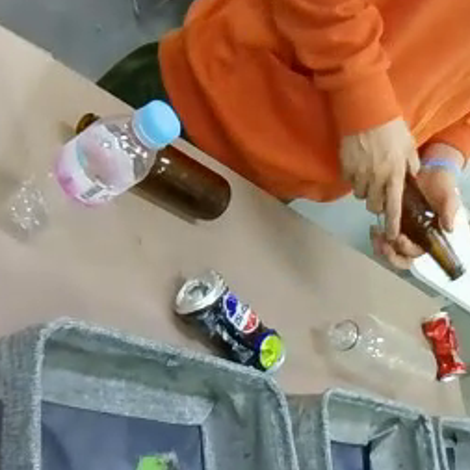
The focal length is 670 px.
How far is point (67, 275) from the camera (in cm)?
56.8
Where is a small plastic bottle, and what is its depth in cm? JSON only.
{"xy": [108, 156], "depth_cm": 47.5}
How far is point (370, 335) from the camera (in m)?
1.035
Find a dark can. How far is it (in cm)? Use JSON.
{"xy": [212, 307], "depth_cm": 65.0}
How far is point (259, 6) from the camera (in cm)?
78.1
